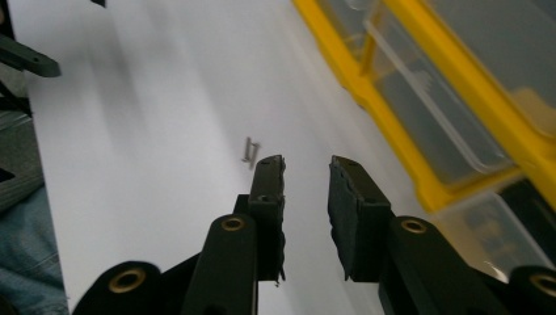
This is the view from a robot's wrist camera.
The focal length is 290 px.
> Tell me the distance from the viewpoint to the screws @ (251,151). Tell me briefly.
26 centimeters from the camera.
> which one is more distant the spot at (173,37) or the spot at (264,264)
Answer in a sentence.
That's the spot at (173,37).
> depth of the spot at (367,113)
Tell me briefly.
Somewhere near 26 centimeters.
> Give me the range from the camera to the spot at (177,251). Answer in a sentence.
The camera is 24 centimeters from the spot at (177,251).
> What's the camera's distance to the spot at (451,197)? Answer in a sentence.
It's roughly 20 centimeters from the lens.
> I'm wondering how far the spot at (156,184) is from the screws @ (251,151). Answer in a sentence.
The distance is about 9 centimeters.
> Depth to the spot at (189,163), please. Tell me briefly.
Looks like 27 centimeters.
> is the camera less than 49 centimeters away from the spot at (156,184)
Yes.
